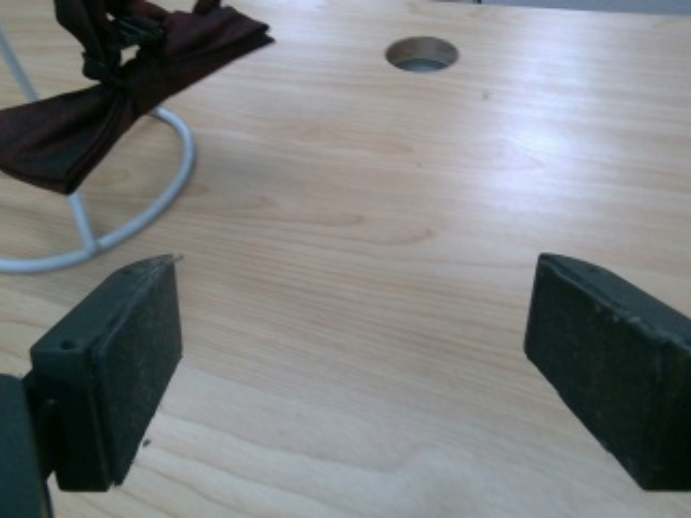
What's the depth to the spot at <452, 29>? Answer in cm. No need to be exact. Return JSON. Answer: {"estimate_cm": 34}
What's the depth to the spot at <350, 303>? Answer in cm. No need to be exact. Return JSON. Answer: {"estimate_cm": 20}
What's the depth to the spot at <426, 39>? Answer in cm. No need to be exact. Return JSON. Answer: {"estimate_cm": 34}
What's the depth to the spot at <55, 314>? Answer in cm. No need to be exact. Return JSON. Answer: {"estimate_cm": 20}
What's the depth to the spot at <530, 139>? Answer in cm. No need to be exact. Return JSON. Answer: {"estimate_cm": 26}
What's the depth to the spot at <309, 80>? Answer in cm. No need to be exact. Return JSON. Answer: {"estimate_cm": 31}
